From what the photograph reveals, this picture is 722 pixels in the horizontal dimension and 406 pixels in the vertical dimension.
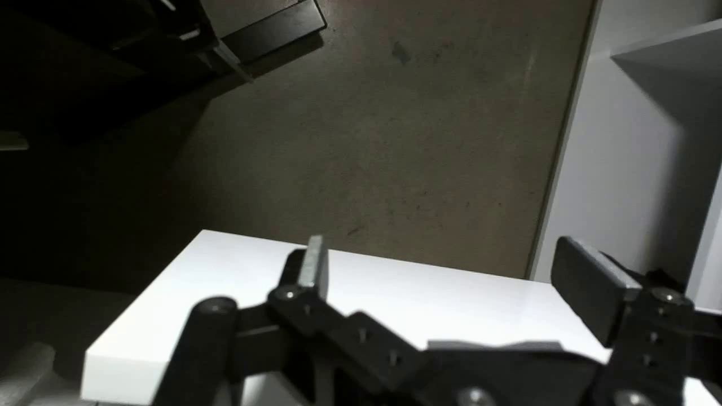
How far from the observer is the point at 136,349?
16.1 centimetres

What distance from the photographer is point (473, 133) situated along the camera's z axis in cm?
92.8

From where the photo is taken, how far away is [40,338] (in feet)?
2.337

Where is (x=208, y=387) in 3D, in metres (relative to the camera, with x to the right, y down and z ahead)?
(-0.031, 0.036, 0.082)

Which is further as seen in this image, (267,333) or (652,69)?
(652,69)

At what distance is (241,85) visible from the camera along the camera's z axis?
919 millimetres

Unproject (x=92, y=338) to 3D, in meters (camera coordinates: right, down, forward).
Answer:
(-0.483, 0.241, 0.743)

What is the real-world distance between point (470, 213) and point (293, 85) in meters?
0.495

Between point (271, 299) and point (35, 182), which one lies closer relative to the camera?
point (271, 299)

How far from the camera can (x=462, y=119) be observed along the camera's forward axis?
92.4 cm

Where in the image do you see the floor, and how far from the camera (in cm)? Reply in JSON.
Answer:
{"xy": [395, 157], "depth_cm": 93.2}

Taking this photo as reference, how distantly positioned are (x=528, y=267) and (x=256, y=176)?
25.93 inches

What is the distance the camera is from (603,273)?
0.131 meters

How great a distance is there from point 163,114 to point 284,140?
0.271m

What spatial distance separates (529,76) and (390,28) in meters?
0.325

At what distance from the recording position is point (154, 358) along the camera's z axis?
157 mm

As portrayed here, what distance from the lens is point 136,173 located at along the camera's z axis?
3.036 feet
